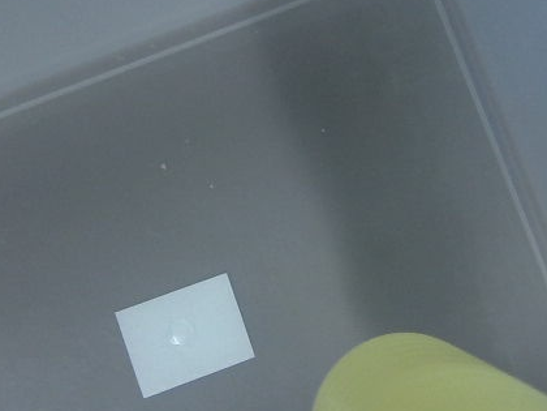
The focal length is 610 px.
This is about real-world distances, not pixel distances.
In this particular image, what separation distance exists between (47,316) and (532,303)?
19.2 cm

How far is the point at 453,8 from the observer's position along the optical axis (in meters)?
0.24

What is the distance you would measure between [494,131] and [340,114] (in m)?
0.06

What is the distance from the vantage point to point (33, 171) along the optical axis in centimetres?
23.3

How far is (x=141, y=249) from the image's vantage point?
9.29 inches

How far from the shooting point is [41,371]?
0.769ft

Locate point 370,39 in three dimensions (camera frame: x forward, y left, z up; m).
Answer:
(0.240, -0.039, 0.067)

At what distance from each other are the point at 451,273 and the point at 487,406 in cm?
10.2

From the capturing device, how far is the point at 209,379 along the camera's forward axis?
0.24 metres

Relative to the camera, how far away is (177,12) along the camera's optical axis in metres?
0.23

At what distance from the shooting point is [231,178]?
9.37 inches

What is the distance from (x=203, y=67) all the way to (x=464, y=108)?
106 millimetres

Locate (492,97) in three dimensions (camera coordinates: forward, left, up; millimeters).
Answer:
(245, -90, 44)

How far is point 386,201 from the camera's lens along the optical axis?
24.2 cm

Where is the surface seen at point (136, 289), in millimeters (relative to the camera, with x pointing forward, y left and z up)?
(236, 53, -32)

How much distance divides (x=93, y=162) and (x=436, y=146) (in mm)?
136

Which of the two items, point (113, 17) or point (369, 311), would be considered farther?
point (369, 311)

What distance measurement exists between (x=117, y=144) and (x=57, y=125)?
0.078 feet

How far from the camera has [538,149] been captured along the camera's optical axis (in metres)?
0.25
